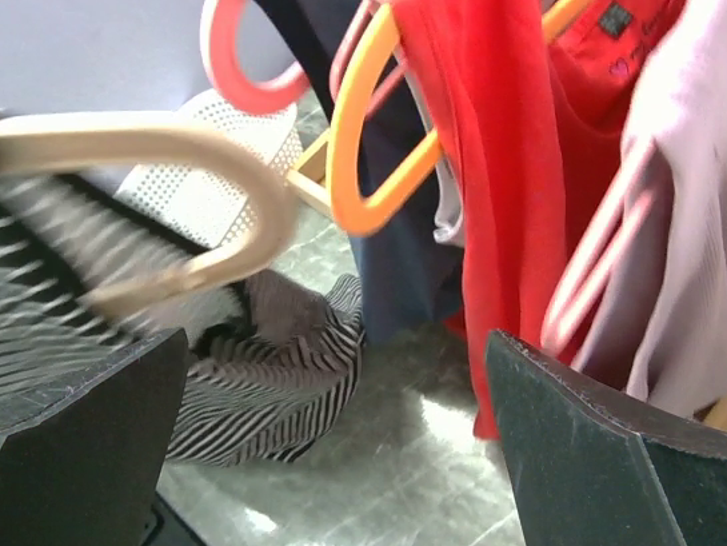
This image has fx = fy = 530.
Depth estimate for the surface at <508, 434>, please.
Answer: around 5.0 inches
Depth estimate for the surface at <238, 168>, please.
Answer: around 6.5 inches
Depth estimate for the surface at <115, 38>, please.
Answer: around 28.5 inches
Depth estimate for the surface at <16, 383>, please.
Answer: around 8.1 inches
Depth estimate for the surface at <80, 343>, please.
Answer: around 7.9 inches
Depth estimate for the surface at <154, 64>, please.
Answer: around 30.8 inches
